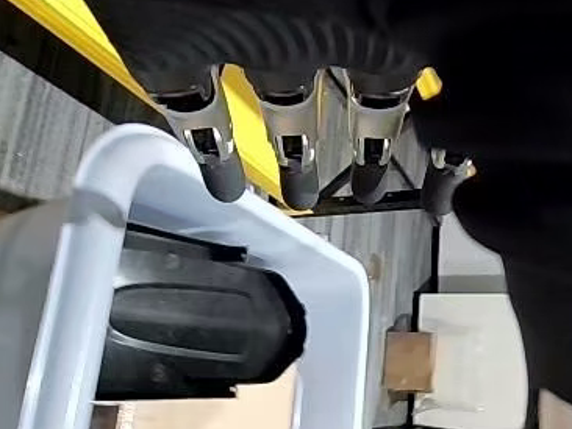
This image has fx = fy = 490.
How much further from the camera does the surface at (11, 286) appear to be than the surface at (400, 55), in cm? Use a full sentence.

Behind the surface at (400, 55), at a greater camera distance, sits the surface at (11, 286), by 18.1 centimeters.

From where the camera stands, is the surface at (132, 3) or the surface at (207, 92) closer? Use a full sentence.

Between the surface at (132, 3) and the surface at (207, 92), the one that comes first in depth is the surface at (132, 3).

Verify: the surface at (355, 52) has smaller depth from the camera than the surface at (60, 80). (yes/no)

yes

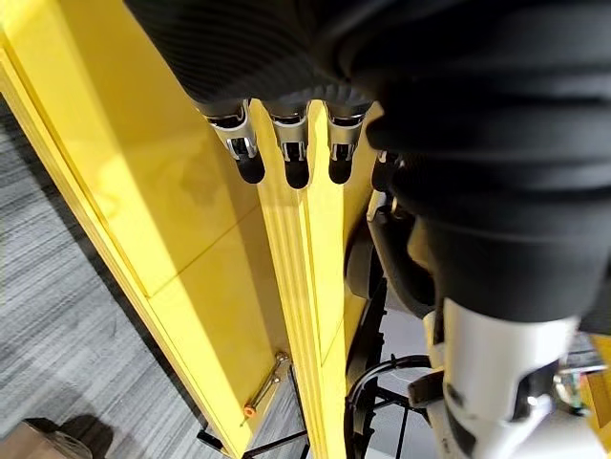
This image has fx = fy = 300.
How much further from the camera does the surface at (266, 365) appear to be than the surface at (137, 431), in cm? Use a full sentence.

Behind the surface at (137, 431), at a greater camera distance, sits the surface at (266, 365), by 23.8 centimeters.

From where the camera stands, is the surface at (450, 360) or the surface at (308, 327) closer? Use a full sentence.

Between the surface at (450, 360) and the surface at (308, 327), the one that comes first in depth is the surface at (450, 360).

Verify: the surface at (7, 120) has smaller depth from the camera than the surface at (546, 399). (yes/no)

no

